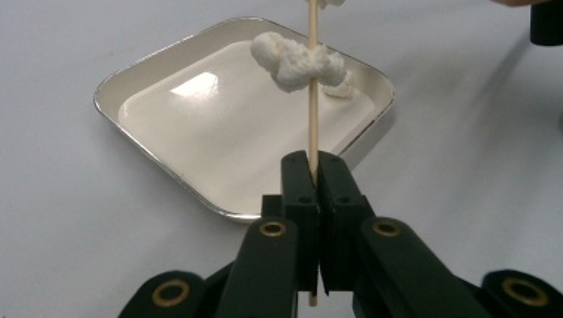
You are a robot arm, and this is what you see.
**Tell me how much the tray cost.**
Can't tell from the photo.

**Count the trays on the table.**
There is one tray on the table.

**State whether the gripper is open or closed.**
The gripper is closed around a thin wooden stick.

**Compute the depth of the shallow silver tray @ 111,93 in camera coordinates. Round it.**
About 20 cm

